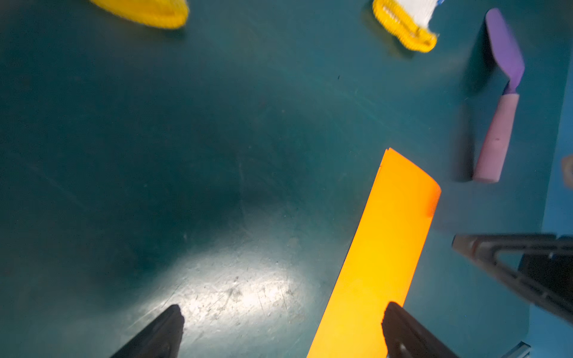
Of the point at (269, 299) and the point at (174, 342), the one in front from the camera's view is the point at (174, 342).
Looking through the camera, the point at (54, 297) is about 0.100 metres away.
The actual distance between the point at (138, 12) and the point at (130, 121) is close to 0.048 metres.
